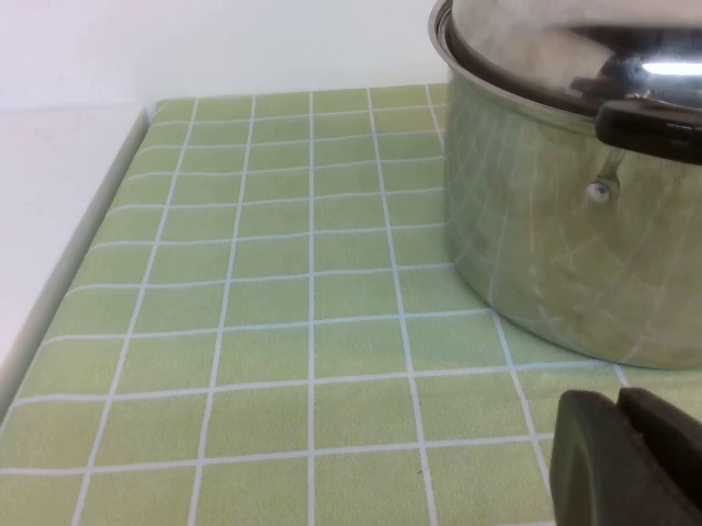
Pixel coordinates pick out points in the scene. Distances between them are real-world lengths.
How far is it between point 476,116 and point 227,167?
269 millimetres

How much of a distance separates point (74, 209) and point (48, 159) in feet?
0.309

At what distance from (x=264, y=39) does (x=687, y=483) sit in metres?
0.565

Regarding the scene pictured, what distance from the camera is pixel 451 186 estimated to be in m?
0.353

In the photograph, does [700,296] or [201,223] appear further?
[201,223]

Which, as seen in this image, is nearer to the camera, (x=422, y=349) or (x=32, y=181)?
(x=422, y=349)

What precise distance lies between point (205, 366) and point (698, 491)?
0.289 metres

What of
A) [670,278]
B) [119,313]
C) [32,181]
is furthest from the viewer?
[32,181]

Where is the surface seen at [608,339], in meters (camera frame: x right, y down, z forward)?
(0.127, 0.033, 0.323)

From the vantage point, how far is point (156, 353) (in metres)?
0.357

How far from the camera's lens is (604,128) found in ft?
0.729

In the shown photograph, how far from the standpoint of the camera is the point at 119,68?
605mm

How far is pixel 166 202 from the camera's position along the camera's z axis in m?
0.481

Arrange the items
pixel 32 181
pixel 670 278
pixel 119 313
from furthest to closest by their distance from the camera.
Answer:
pixel 32 181
pixel 119 313
pixel 670 278

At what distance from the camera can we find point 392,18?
0.575 metres

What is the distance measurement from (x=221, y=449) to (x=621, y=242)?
7.74 inches

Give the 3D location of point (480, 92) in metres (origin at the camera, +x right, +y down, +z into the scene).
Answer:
(0.057, -0.077, 0.285)

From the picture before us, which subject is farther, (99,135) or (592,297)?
(99,135)

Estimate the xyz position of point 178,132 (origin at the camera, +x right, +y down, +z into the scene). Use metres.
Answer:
(-0.145, -0.121, 0.572)

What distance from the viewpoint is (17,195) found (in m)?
0.503

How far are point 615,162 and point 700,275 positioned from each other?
0.210 feet

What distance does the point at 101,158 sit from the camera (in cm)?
54.5

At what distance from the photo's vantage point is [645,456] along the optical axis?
0.287 feet
